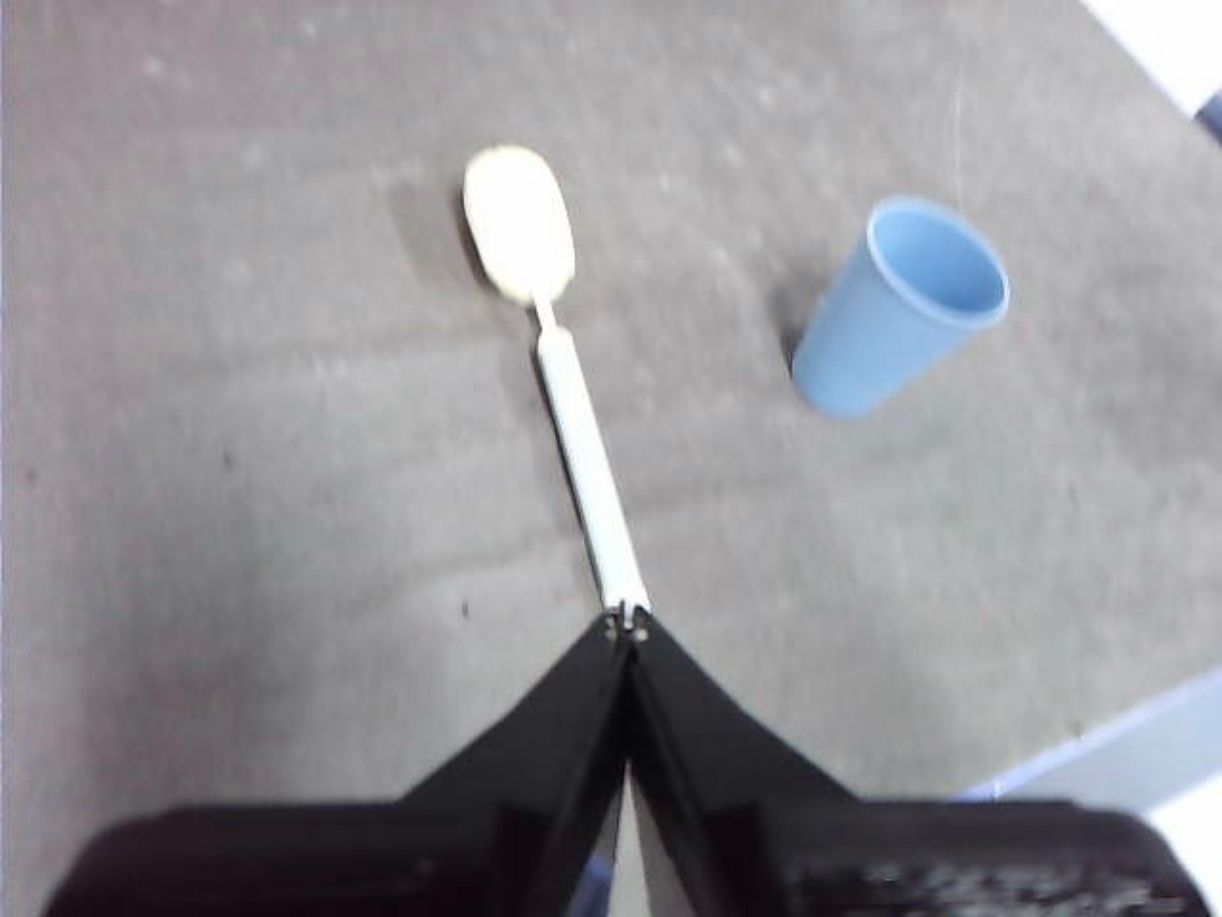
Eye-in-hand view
Which side of the cup would you tap to send it toward the middle of the picture, left or right?
Right
Is a rightward sweep from the image centre the one that risks meeting the cup?
Yes
